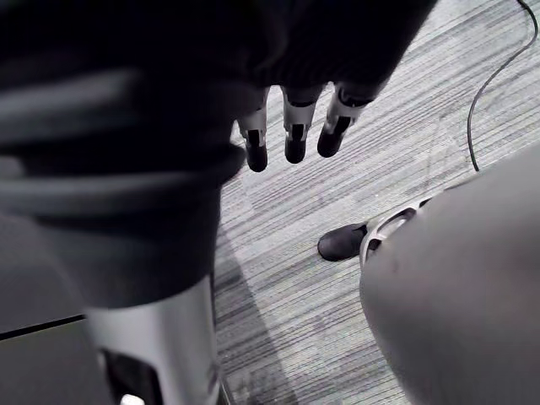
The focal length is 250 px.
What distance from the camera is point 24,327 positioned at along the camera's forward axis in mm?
183

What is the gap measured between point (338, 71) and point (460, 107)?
0.660 meters

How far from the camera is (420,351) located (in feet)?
0.420

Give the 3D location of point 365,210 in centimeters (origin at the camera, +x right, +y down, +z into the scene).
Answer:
(23.4, -0.4, 57.5)

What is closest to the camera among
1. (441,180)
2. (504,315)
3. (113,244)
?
(113,244)

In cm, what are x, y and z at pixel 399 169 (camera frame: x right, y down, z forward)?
(30.5, -9.5, 56.6)

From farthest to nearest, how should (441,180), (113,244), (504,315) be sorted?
1. (441,180)
2. (504,315)
3. (113,244)

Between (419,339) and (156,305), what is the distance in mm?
131

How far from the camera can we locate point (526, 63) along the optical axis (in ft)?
1.731

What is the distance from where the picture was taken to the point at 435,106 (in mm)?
562

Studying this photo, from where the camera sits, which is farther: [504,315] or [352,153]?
[352,153]

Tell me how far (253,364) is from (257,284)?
0.603 feet

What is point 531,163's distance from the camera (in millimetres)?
128

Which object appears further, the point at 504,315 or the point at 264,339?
the point at 264,339

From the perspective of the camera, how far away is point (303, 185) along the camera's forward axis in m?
0.617

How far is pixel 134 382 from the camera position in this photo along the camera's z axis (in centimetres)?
7.0

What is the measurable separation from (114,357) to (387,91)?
69.8cm

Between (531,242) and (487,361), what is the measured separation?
0.049 m

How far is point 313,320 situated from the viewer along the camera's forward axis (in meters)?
0.583

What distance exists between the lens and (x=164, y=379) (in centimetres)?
7.1

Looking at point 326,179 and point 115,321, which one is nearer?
point 115,321

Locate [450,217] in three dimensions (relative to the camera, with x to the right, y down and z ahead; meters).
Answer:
(0.112, 0.003, 0.151)

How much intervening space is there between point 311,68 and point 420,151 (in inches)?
23.84
